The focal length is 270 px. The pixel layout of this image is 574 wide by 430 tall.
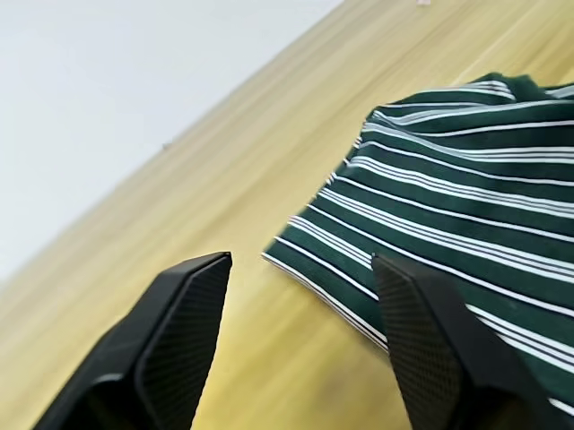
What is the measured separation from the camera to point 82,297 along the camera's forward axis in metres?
0.341

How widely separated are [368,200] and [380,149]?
0.055 meters

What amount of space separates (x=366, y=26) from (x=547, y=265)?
56.6 centimetres

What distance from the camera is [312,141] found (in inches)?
12.93

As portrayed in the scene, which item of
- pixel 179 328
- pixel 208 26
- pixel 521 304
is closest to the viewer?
pixel 179 328

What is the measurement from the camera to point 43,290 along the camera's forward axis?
42.3cm

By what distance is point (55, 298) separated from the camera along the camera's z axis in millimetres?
381

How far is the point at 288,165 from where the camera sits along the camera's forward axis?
1.042 feet

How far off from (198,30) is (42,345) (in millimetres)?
672

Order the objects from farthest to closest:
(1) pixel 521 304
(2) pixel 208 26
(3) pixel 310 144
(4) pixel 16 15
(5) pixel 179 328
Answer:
1. (2) pixel 208 26
2. (4) pixel 16 15
3. (3) pixel 310 144
4. (1) pixel 521 304
5. (5) pixel 179 328

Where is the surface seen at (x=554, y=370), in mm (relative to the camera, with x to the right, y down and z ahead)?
(101, 53, 102)

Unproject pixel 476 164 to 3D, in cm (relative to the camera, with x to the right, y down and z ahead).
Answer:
(11.9, -4.4, 17.4)

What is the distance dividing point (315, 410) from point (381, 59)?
0.435 meters

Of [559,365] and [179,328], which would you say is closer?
[179,328]

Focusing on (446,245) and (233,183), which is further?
(233,183)

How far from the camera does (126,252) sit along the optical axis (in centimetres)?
37.0

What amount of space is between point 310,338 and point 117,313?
0.222 metres

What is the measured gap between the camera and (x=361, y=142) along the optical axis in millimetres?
249

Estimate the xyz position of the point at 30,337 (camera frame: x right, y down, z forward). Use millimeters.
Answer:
(-331, 133, 341)

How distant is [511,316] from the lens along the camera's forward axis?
0.392 feet

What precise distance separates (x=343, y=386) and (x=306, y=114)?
0.353 meters

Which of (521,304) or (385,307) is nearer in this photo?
(385,307)

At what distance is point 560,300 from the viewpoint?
0.114 meters
